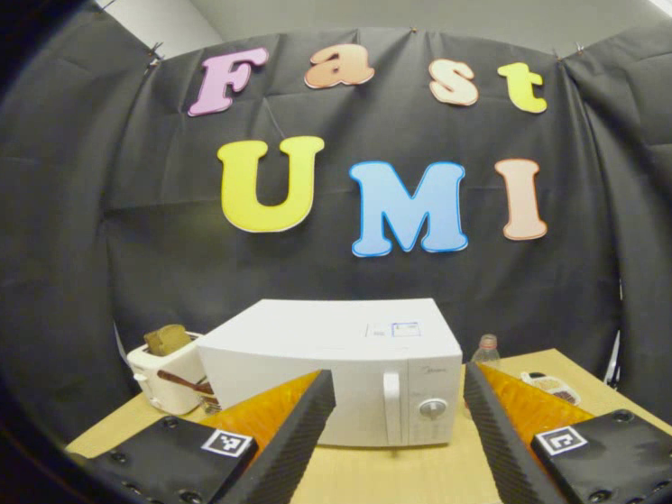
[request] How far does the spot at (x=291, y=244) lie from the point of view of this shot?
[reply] Approximately 34.1 in
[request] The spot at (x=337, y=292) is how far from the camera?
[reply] Approximately 34.2 in
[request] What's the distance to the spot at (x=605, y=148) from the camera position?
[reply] Approximately 25.5 in
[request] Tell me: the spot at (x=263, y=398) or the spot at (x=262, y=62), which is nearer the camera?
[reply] The spot at (x=263, y=398)
